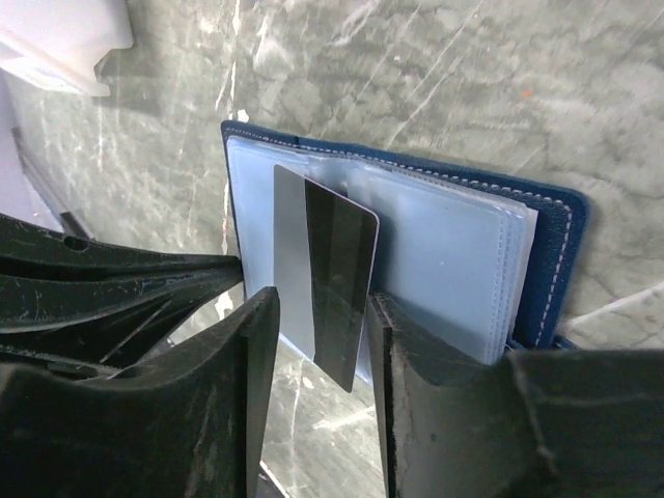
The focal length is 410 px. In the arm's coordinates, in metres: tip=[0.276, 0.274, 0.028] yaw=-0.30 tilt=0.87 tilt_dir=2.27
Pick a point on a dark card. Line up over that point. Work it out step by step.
Dark card: pixel (342, 280)
Where the gripper would land: (340, 287)
Offset right in the picture ~ 0.001 m
Offset up in the picture ~ 0.003 m
Picture right, in the arm's axes = (cos(yaw), sin(yaw)) = (cos(-0.30), sin(-0.30)) = (0.955, -0.296)
Picture up, in the arm's axes = (-sin(yaw), cos(yaw)) = (0.296, 0.955)
Move = offset right * picture right + offset up * picture up = 0.001 * (0.955, -0.296) + 0.003 * (0.296, 0.955) = (0.002, 0.003) m
Target = tip + move = (0.276, 0.274) + (0.002, 0.003) = (0.278, 0.277) m
Distance to move = sqrt(0.002**2 + 0.003**2) = 0.004 m
Lined up before the move (within 0.02 m)? 0.004 < 0.02, so yes
